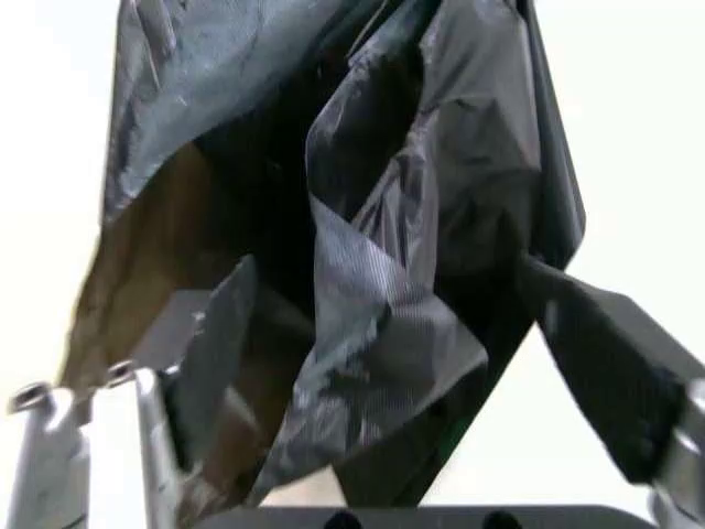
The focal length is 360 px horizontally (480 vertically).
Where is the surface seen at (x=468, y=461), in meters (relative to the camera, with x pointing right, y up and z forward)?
(0.114, -0.137, 0.333)

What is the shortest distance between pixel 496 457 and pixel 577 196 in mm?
185

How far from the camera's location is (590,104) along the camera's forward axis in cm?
27.9

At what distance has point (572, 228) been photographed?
0.252 m

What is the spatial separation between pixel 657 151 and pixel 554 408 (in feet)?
0.566

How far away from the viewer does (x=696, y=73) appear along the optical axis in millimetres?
260

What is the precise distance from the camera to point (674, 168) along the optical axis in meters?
0.268

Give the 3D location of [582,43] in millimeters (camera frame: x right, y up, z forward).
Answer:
(185, 131, 277)

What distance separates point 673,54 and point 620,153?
0.060 metres

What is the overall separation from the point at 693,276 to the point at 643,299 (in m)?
0.034

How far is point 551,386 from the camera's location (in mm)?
307

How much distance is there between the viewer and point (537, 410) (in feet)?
1.023

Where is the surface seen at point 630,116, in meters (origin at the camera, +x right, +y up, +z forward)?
(0.219, 0.087, 0.273)

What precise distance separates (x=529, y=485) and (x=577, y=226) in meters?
0.182

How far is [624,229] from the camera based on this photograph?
281 mm

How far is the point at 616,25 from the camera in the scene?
0.270m

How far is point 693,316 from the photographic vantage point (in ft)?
0.899

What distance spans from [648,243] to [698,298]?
0.047 meters
